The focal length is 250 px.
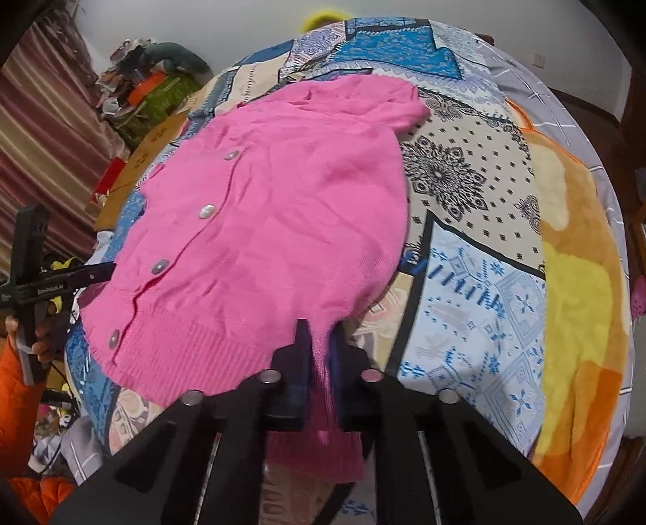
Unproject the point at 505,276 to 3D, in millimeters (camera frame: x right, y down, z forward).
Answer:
(141, 7, 146)

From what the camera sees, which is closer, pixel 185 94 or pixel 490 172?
pixel 490 172

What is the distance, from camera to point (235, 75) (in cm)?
54.6

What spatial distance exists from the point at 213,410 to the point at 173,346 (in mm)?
71

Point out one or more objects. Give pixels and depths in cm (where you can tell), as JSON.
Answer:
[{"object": "quilt", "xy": [484, 291], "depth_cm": 13.7}, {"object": "striped curtain", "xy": [44, 133]}]

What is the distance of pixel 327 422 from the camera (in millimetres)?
93

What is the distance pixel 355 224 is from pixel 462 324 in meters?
0.09

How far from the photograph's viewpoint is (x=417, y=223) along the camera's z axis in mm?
157

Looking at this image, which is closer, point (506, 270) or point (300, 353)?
point (300, 353)

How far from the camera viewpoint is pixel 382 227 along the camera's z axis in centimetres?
14.7

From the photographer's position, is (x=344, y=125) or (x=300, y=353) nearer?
(x=300, y=353)

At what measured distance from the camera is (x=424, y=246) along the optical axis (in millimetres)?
147

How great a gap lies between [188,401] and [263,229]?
0.392ft

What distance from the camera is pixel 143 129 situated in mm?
1226

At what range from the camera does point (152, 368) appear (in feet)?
0.36

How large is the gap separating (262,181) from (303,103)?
138mm

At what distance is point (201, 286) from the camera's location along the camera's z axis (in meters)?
0.14

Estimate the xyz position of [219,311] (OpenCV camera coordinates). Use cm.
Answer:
(-5.3, 2.4, 13.0)
